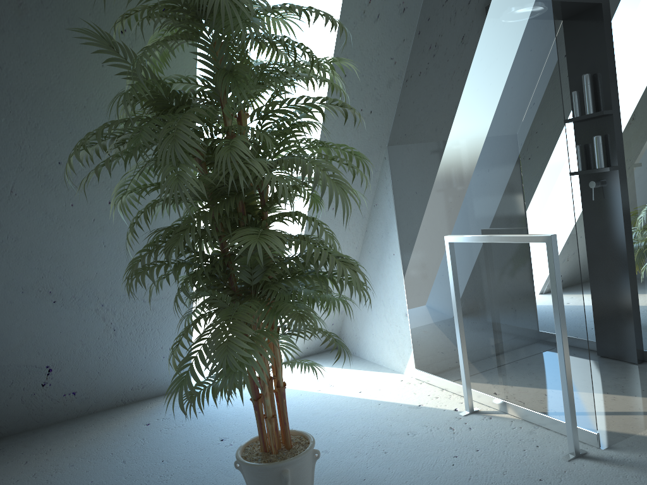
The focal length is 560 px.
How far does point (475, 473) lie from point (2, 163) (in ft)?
7.42

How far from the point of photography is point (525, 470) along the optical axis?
2.10m

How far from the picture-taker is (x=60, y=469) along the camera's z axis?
8.82ft

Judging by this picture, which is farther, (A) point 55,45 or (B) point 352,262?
(A) point 55,45

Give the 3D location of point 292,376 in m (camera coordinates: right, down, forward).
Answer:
(-0.20, 0.88, 3.67)

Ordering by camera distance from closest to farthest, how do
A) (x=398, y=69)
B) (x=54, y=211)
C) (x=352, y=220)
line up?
(x=54, y=211) < (x=398, y=69) < (x=352, y=220)

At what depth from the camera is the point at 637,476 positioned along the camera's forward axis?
6.42 ft

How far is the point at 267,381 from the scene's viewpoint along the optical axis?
1.96 meters

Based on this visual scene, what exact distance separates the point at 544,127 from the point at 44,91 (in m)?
1.97

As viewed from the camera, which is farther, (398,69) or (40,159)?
(398,69)

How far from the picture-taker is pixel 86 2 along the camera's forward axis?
6.88 feet

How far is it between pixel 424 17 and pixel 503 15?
532 mm

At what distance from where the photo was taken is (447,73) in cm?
264

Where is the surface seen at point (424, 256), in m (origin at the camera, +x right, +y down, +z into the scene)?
(0.55, 0.08, 3.02)

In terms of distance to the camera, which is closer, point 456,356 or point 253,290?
point 253,290

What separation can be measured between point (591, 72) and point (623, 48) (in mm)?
186

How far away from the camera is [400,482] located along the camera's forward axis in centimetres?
214

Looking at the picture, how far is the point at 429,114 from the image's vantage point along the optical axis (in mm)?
2807

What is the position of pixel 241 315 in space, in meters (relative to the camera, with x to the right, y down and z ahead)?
(-0.24, 0.21, 1.62)

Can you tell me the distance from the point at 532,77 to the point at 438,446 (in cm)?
156

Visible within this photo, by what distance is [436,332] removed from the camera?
3.04 meters

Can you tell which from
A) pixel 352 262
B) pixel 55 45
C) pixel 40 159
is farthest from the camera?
pixel 40 159

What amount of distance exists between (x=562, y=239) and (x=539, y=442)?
0.84 meters
